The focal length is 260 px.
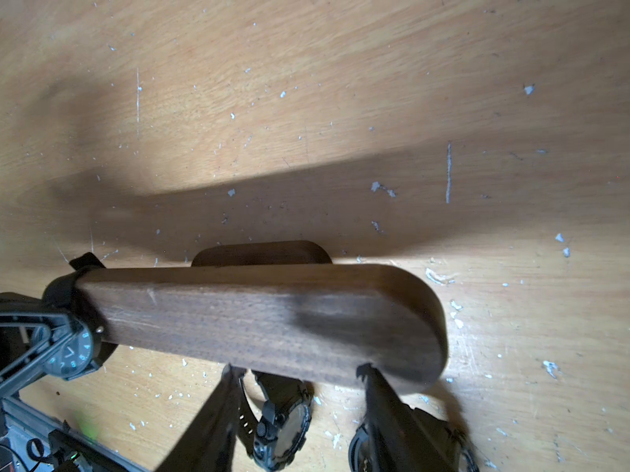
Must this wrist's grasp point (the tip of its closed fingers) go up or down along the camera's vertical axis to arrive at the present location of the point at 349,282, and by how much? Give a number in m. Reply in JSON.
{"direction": "up", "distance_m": 0.035}

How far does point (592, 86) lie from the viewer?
134 mm

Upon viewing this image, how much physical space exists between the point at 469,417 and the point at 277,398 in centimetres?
12.1

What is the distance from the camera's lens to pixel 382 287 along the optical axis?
0.295ft

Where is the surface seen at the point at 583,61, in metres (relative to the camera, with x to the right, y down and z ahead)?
(0.125, -0.076, 0.134)

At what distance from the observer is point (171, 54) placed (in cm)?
22.2

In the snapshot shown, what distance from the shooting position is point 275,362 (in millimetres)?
116

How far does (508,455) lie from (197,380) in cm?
25.5

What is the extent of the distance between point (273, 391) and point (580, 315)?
178 mm

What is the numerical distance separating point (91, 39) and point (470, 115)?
36.4 cm

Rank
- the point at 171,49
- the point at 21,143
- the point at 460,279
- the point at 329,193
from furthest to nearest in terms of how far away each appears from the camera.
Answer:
the point at 21,143 > the point at 171,49 > the point at 329,193 > the point at 460,279

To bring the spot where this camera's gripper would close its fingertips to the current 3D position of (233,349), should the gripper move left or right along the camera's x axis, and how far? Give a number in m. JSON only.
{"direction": "left", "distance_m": 0.032}

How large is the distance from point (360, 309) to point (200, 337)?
0.291 feet

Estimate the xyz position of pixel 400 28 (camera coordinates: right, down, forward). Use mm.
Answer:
(49, -114, 158)

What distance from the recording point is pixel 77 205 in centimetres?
30.6

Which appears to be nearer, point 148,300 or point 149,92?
point 148,300

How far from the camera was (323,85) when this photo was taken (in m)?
0.178

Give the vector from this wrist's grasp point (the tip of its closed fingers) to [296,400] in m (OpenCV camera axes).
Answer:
(-0.007, 0.060, 0.094)

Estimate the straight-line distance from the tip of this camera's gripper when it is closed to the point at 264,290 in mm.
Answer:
34

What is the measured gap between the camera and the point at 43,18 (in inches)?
11.27

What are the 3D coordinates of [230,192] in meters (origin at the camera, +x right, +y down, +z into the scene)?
(-0.071, -0.034, 0.217)

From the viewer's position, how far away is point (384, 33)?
0.161m

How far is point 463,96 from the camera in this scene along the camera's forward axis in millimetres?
152

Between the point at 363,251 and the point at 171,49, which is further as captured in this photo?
the point at 171,49

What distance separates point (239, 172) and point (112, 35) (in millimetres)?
201

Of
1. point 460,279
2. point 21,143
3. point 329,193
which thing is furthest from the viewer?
point 21,143

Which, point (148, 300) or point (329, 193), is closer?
point (148, 300)
